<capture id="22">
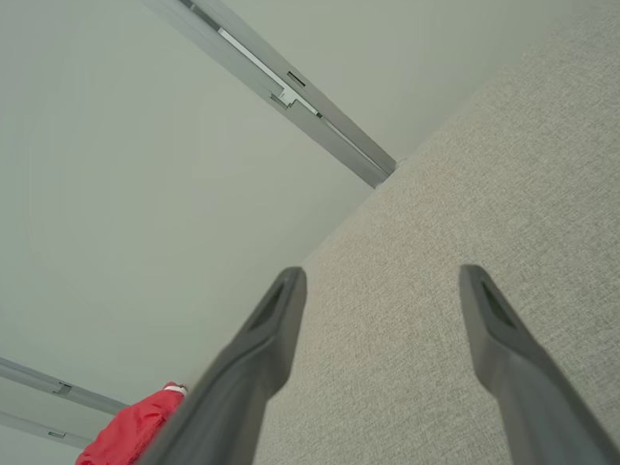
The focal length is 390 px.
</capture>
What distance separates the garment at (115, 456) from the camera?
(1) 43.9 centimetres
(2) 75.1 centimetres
1
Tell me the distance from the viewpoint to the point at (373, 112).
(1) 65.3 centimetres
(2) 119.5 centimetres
1
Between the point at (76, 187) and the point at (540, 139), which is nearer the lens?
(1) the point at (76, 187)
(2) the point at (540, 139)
2
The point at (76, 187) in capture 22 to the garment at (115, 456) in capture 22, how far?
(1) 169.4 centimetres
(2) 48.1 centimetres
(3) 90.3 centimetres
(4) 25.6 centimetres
2
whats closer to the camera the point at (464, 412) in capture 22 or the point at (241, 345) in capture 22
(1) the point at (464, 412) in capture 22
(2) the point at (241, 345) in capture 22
2
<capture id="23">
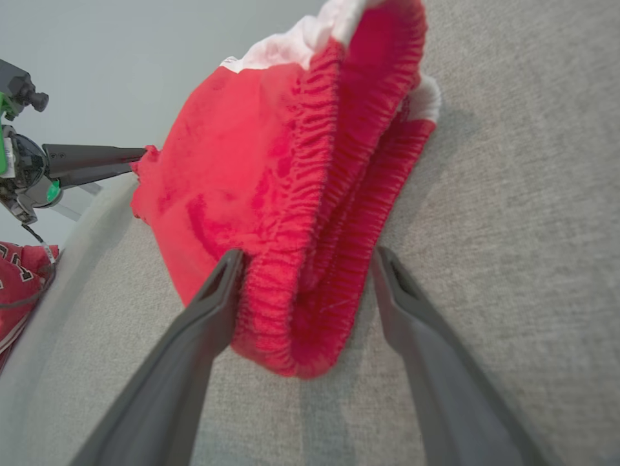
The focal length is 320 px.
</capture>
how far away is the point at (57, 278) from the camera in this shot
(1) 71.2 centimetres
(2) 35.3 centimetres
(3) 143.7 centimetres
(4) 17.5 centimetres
2
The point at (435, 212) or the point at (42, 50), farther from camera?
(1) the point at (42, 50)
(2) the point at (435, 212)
1
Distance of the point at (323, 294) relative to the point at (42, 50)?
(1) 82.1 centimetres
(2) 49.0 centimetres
1
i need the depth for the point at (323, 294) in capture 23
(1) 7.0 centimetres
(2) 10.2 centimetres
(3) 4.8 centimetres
2
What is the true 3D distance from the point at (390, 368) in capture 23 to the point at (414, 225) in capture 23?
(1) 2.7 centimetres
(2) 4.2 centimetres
2
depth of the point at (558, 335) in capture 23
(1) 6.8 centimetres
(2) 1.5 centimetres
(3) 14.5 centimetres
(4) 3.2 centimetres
1
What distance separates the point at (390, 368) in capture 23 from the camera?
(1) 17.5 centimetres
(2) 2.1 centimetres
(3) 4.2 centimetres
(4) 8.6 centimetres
4
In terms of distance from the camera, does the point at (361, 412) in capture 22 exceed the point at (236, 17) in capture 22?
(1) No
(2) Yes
1
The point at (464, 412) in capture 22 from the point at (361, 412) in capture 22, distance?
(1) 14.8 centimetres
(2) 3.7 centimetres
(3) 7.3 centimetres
3
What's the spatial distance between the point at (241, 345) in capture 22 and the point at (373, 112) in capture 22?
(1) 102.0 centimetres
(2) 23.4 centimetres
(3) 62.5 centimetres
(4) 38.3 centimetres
3
